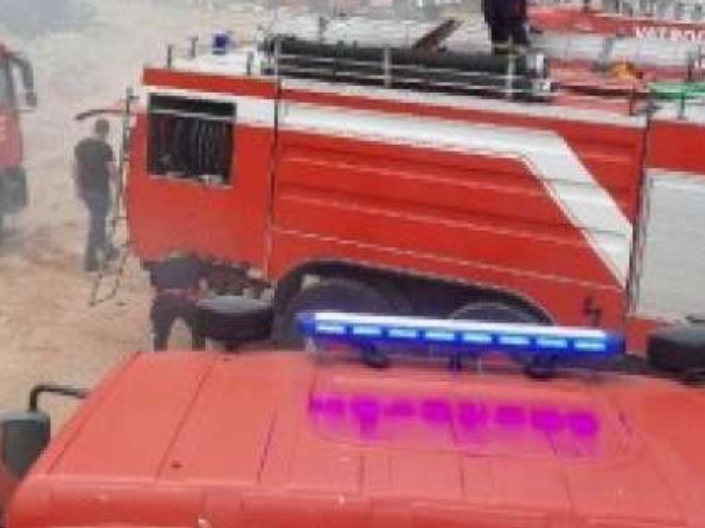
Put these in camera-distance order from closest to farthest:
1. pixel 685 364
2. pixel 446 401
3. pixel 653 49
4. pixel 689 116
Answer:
1. pixel 446 401
2. pixel 685 364
3. pixel 689 116
4. pixel 653 49

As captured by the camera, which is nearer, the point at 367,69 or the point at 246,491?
the point at 246,491

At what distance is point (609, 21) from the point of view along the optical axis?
524 inches

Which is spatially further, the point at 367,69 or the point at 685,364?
the point at 367,69

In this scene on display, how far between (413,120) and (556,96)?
901mm

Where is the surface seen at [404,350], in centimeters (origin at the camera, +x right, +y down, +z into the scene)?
(14, 23, 341)

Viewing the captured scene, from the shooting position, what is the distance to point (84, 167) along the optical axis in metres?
11.2

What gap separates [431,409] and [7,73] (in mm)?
10989

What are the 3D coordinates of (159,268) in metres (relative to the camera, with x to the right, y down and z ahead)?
(-1.43, 0.03, 8.91)

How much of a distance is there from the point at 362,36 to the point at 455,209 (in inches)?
73.8

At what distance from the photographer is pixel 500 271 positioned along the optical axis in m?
7.83

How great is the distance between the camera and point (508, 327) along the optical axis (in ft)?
11.0

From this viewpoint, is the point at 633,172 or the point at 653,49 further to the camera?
the point at 653,49

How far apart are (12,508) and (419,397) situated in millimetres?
1052

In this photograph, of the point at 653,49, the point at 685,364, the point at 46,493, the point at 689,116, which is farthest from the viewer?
the point at 653,49

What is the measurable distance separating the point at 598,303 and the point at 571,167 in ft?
2.75

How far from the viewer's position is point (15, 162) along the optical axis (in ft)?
42.9

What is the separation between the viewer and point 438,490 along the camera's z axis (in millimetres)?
2454

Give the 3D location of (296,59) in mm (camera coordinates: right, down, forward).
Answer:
(-386, -1427, 8422)

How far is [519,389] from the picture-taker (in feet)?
10.4

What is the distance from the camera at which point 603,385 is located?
10.8ft

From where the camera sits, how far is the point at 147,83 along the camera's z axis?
888cm

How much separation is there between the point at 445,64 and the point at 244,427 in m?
5.65
